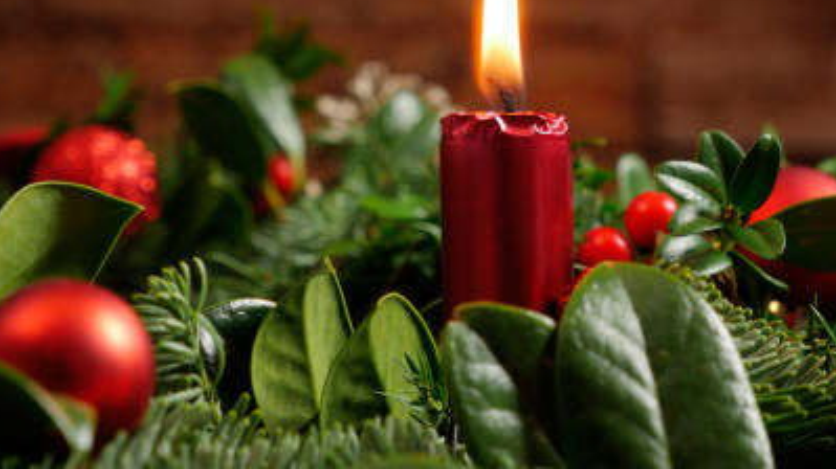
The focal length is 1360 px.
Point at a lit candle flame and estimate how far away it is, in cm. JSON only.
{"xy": [499, 28], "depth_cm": 25.5}
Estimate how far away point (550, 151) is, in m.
0.23
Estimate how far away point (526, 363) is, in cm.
21.4
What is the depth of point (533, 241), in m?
0.23
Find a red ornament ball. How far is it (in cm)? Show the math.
Location: (76, 348)
Endpoints: (1, 302), (151, 392)
Size in pixels = sqrt((151 - 1)^2 + (392 - 302)^2) = 175 px
Actual size ≈ 2.6 cm
Depth = focal length * actual size / size in pixels = 1360 * 2.6 / 175 = 20.2 cm
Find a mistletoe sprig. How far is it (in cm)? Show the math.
Location: (723, 206)
Endpoints: (711, 273), (732, 139)
Size in pixels = sqrt((732 - 711)^2 + (273 - 139)^2) = 136 px
Actual size ≈ 2.5 cm
Depth = focal length * actual size / size in pixels = 1360 * 2.5 / 136 = 25.0 cm
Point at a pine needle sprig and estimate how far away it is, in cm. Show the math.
Location: (181, 333)
Endpoints: (172, 266), (191, 400)
Size in pixels = sqrt((191 - 172)^2 + (400 - 266)^2) = 135 px
Actual size ≈ 2.5 cm
Depth = focal length * actual size / size in pixels = 1360 * 2.5 / 135 = 25.2 cm
